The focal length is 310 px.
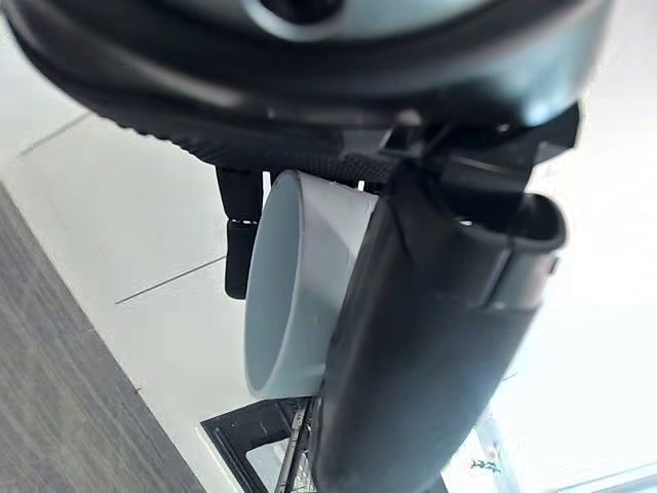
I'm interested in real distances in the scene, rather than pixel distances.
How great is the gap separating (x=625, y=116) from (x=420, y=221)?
3.161 ft

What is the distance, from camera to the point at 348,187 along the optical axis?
112 mm

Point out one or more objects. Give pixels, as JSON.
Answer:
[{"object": "cup", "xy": [293, 277]}]

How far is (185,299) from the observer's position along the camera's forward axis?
0.813 m

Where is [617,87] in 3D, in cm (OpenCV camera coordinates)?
(61.3, -38.0, 68.9)

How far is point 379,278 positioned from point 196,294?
33.07 inches

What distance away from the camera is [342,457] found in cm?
8.0

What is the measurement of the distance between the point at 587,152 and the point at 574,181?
0.226 feet

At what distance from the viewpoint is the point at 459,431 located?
0.238ft

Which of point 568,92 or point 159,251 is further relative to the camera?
point 159,251

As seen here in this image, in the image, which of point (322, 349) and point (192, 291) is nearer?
point (322, 349)

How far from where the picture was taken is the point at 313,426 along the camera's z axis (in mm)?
89

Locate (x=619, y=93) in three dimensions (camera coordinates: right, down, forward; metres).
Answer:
(0.621, -0.369, 0.693)

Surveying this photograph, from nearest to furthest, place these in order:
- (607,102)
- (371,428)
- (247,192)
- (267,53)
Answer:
(267,53), (371,428), (247,192), (607,102)

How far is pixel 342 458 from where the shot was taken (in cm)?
8.0

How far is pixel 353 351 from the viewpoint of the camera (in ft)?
0.231

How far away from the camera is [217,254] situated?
0.760 metres
